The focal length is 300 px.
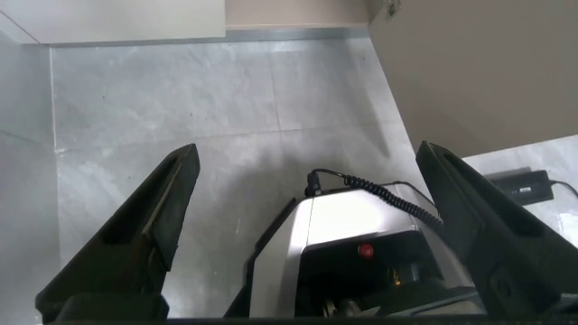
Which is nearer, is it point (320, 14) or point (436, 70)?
point (436, 70)

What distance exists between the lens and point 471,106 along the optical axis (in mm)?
548

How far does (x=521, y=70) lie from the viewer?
456 mm

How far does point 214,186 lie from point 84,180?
1.013 ft

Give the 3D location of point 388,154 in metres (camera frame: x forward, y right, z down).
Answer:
(0.892, 0.293, -0.032)

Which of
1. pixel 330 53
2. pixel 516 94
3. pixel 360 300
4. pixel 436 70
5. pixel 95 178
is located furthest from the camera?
pixel 330 53

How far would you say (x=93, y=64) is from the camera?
2.427 feet

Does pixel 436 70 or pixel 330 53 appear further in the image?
pixel 330 53

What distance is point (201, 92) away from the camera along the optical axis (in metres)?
0.791

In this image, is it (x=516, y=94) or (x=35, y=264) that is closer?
(x=516, y=94)

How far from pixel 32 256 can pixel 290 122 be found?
2.142 feet

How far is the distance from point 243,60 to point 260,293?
0.608 m

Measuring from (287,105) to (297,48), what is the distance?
0.568ft

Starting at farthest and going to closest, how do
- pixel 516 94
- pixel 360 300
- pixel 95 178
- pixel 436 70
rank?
1. pixel 95 178
2. pixel 436 70
3. pixel 360 300
4. pixel 516 94

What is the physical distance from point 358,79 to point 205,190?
0.551m

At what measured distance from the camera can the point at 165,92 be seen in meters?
0.772

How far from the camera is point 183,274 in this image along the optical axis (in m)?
0.736

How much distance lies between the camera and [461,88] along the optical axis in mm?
566

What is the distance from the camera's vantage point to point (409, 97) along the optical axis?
2.307 ft

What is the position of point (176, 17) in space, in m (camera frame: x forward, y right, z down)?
(0.623, -0.247, -0.316)

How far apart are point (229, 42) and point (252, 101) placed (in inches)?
6.90

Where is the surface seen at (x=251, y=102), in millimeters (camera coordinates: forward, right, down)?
(817, -111, -175)

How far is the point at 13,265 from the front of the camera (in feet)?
1.731
